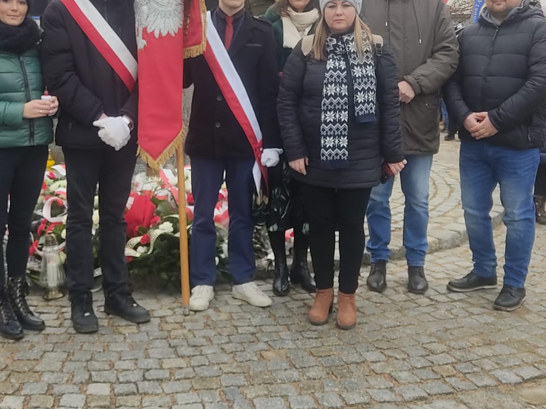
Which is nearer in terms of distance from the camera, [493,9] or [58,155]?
[493,9]

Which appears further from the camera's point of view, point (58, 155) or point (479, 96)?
point (58, 155)

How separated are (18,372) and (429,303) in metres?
2.57

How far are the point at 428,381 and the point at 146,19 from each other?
93.1 inches

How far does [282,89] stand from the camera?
4.28 metres

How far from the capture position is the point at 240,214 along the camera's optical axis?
472 centimetres

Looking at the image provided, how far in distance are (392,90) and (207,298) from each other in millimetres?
1680

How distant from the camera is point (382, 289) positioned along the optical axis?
5.09 meters

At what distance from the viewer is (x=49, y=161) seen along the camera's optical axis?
6.85 metres

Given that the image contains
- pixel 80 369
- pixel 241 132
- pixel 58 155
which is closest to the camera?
pixel 80 369

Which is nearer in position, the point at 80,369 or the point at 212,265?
the point at 80,369

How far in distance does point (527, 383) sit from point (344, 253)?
3.75 ft

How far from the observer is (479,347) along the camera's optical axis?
168 inches

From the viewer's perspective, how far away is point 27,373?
370cm

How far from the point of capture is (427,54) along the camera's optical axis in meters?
4.86

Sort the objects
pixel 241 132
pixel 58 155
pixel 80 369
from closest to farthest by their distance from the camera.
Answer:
pixel 80 369 → pixel 241 132 → pixel 58 155

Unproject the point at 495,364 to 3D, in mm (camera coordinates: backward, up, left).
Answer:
(-4064, -812, -1138)

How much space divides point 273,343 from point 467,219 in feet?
5.87

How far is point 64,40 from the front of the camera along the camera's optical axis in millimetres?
3856

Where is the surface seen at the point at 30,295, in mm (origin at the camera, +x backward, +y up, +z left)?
(-4822, -586, 1569)

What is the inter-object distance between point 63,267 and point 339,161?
6.36ft

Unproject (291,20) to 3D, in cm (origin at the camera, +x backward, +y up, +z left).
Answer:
(-479, 119, -12)

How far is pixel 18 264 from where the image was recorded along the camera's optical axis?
4.26 metres
